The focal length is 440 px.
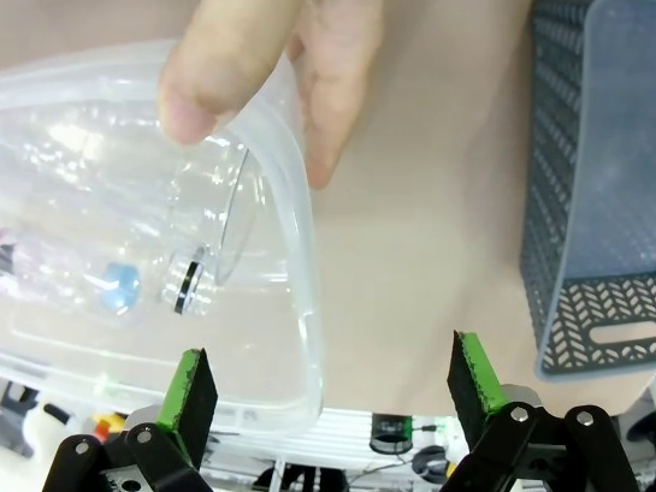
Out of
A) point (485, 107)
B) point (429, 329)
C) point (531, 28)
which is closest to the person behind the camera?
point (531, 28)

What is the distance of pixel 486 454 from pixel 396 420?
2.313 ft

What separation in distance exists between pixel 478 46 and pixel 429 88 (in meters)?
0.053

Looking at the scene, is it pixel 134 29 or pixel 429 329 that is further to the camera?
pixel 429 329

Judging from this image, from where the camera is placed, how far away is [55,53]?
32.8 cm

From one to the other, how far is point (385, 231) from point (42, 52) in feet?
1.242

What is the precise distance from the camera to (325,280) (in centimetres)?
45.2

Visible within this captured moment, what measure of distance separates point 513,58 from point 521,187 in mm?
117

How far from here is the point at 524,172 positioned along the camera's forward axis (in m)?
0.354

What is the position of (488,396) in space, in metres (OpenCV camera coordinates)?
(0.042, 0.039, 0.104)

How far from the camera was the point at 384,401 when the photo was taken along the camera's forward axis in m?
0.567

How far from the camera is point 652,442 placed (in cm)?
201.1

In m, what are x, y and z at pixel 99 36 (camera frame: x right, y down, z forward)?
(-0.200, -0.186, 0.319)

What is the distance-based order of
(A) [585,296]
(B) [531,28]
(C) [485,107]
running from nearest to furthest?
(B) [531,28]
(C) [485,107]
(A) [585,296]

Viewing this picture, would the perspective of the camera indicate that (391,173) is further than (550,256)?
Yes

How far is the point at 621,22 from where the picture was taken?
260mm

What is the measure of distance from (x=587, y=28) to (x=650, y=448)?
311.9 centimetres

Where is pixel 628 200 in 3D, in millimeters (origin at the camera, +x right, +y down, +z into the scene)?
(289, -45, 349)

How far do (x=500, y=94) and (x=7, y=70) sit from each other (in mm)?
472

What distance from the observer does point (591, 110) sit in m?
0.309

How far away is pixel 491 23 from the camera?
0.285 m

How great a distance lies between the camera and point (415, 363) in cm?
51.5

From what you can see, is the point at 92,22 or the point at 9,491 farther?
the point at 9,491
